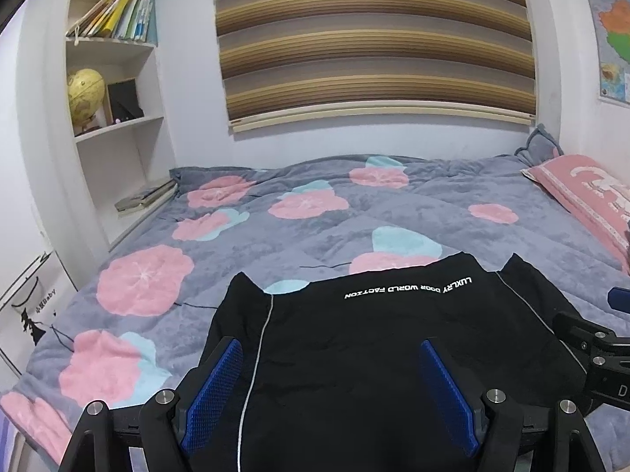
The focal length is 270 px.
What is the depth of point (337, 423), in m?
0.20
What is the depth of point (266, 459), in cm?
18.2
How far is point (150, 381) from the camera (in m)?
0.32
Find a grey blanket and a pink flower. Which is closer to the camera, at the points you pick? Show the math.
Grey blanket: pixel (131, 334), depth ≈ 40.6 cm
Pink flower: pixel (308, 204), depth ≈ 78.7 cm
Compare the depths: 40.6 < 78.7
Closer: grey blanket
